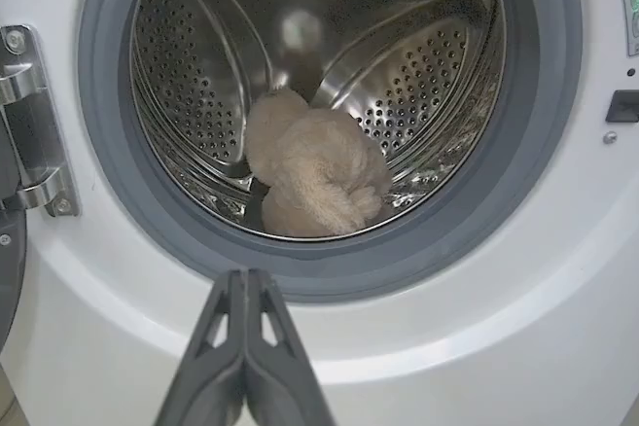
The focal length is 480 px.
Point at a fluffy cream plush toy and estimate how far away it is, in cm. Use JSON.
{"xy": [312, 155], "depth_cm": 47.1}
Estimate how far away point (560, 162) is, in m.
0.338
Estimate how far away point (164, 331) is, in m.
0.443
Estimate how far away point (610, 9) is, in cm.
28.3
